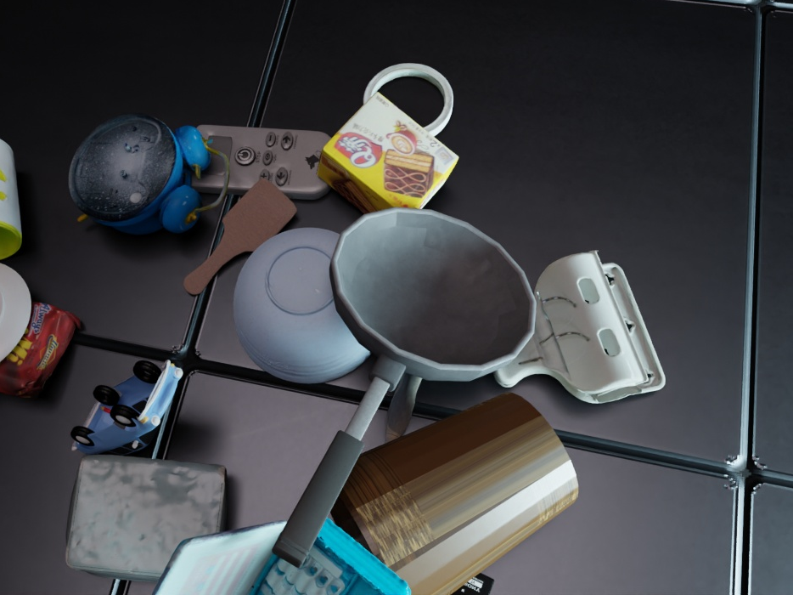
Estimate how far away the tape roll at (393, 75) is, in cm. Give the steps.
Edge pixels: (372, 77), (451, 115)
Actual size across the view ≈ 9.2 cm
Apparent size = √((451 − 372)² + (115 − 77)²) = 88 px
Focal length ≈ 780 px
Depth = focal length × actual size / apparent size = 780 × 9.2 / 88 = 81.5 cm
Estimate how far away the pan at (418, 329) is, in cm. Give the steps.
Edge pixels: (273, 551), (534, 299)
Actual size across the view ≈ 28.0 cm
Apparent size = √((534 − 273)² + (551 − 299)²) = 363 px
Depth = focal length × actual size / apparent size = 780 × 28.0 / 363 = 60.2 cm
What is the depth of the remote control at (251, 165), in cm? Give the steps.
Edge pixels: (191, 180), (329, 188)
Actual size across the view ≈ 14.2 cm
Apparent size = √((329 − 191)² + (188 − 180)²) = 138 px
Depth = focal length × actual size / apparent size = 780 × 14.2 / 138 = 80.3 cm
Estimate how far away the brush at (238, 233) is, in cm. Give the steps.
Edge pixels: (282, 192), (185, 290)
Actual size across the view ≈ 13.6 cm
Apparent size = √((282 − 185)² + (290 − 192)²) = 138 px
Depth = focal length × actual size / apparent size = 780 × 13.6 / 138 = 76.9 cm
